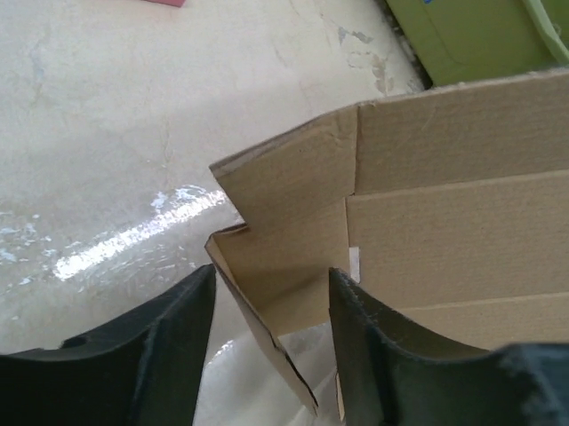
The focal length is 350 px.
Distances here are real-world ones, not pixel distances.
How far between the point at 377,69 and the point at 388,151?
0.397 metres

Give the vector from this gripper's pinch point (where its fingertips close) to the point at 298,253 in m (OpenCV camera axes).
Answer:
(0.012, -0.008, 0.002)

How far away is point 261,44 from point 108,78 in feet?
0.535

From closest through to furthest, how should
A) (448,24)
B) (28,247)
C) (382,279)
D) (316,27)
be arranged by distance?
1. (382,279)
2. (28,247)
3. (316,27)
4. (448,24)

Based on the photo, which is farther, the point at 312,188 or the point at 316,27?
the point at 316,27

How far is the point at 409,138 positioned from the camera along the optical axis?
11.7 centimetres

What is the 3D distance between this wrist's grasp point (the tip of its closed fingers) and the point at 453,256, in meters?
0.082

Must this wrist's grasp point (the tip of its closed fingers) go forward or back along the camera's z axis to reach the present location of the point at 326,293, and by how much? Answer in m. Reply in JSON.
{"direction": "forward", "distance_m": 0.020}

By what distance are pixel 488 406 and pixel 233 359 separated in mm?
258

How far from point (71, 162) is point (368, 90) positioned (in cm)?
35.0

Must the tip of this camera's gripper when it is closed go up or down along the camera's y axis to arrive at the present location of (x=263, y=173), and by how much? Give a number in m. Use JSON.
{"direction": "up", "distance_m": 0.039}

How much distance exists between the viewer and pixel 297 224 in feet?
0.459

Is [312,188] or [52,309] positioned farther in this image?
[52,309]

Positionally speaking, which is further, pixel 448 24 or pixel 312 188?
pixel 448 24

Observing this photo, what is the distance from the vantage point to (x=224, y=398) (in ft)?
0.856

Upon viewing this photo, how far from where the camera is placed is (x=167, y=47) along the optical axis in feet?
0.973

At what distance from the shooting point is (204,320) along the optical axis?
4.99 inches

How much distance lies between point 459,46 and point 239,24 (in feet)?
0.961

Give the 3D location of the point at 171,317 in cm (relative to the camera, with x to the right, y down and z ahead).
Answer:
(-3.1, 2.7, 9.1)

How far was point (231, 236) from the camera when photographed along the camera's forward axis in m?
0.142

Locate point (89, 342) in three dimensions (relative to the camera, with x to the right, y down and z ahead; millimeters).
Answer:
(-42, 26, 71)

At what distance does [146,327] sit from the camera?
82 mm

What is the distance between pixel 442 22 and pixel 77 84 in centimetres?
43.5

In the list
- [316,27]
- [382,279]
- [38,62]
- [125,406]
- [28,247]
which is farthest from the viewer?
[316,27]

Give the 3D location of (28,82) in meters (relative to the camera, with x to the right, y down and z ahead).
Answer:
(-0.177, -0.090, 0.232)

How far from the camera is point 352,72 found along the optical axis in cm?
43.5

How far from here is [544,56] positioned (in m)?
0.400
